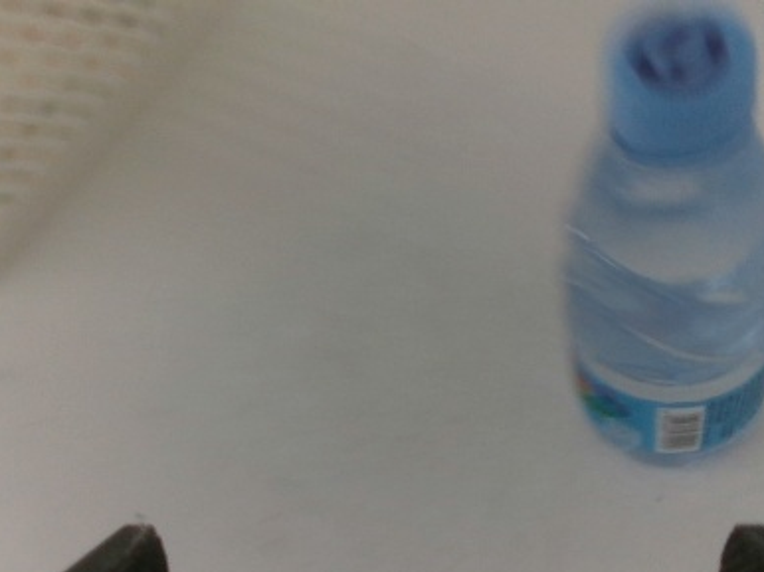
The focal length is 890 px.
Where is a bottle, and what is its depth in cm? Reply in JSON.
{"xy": [677, 258], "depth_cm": 22.2}
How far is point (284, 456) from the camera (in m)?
0.36
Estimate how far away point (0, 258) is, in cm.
43.5
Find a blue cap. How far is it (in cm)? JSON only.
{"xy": [681, 50], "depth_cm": 18.9}
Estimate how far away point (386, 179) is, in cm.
41.5
